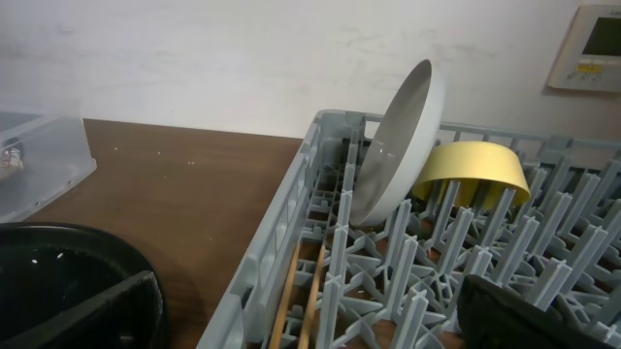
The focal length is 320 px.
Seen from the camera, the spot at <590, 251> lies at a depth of 0.272 metres.
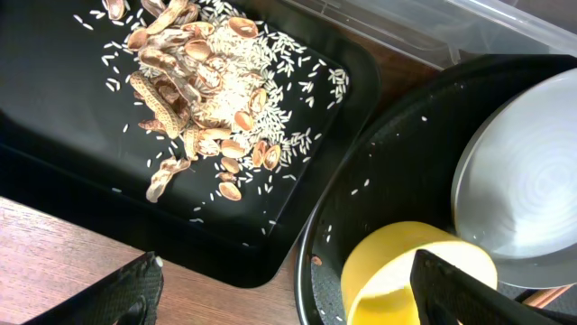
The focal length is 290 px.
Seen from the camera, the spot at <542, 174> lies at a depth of 0.242 metres.
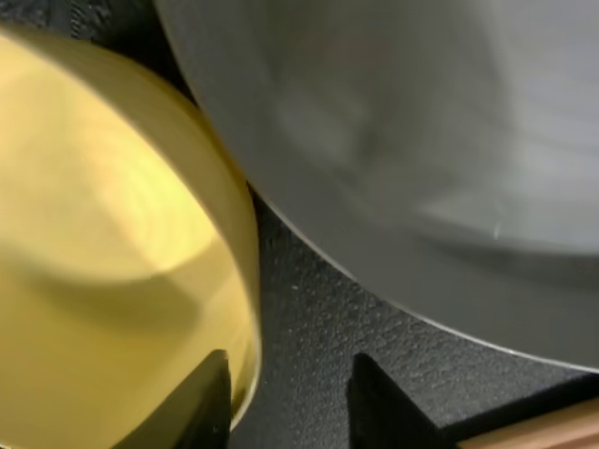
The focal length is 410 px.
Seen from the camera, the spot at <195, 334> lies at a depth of 0.127 metres.
